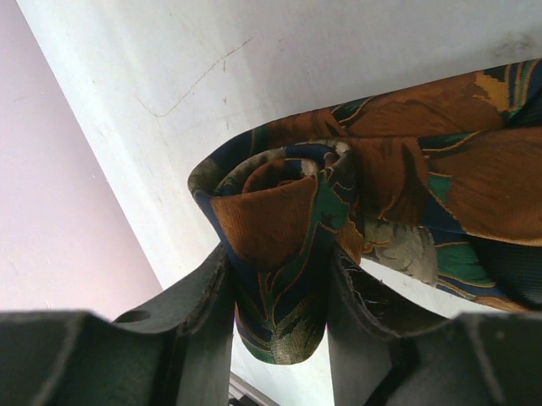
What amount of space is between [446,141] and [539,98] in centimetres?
2.5

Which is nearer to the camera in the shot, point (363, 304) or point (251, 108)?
point (363, 304)

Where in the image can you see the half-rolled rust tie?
(471, 178)

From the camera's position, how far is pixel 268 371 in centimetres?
35.3

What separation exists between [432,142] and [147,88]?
0.23 m

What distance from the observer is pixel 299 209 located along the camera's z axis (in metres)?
0.10

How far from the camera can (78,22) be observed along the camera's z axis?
32.2 centimetres

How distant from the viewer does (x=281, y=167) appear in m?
0.13

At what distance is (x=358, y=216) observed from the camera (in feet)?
0.46

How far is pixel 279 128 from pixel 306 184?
0.06m

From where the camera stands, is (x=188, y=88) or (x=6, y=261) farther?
(x=6, y=261)

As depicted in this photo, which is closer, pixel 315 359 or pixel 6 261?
pixel 315 359

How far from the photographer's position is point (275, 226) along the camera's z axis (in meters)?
0.10

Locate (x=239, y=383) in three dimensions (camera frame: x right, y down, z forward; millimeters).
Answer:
(-38, 222, 446)

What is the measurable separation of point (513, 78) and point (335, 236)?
0.07 m

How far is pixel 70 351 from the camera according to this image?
0.04m

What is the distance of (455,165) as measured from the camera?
104mm

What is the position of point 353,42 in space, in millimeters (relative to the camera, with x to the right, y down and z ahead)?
(29, -57, 127)
